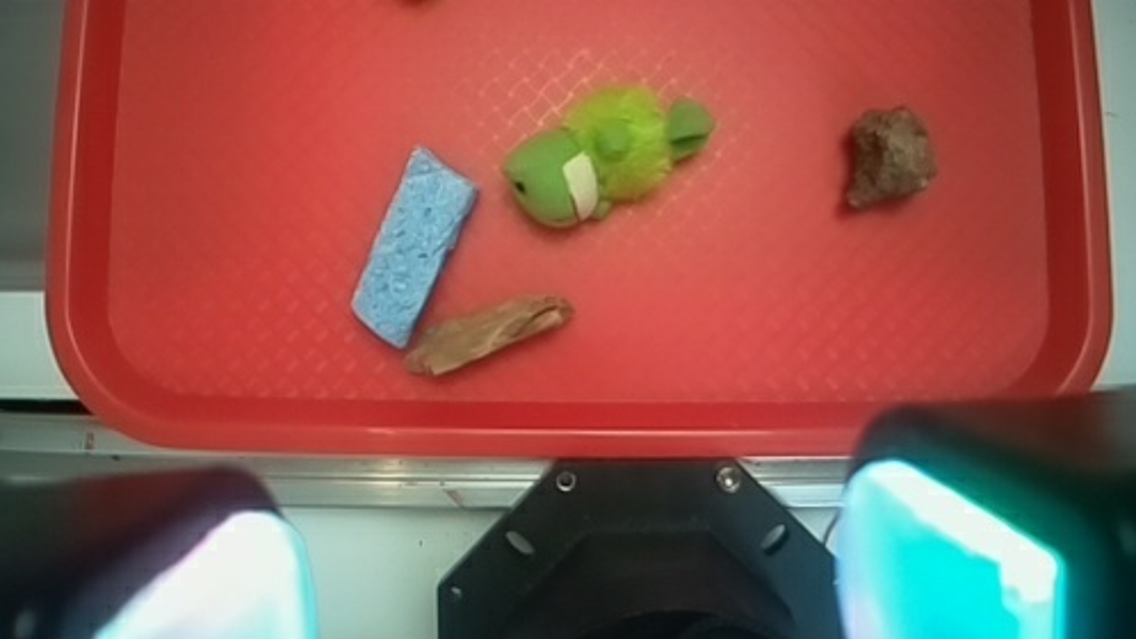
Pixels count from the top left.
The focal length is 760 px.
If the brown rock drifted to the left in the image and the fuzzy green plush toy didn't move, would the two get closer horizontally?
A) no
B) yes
B
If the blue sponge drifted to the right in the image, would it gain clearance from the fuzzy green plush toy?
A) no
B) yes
A
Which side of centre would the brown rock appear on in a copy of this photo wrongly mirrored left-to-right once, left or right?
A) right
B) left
B
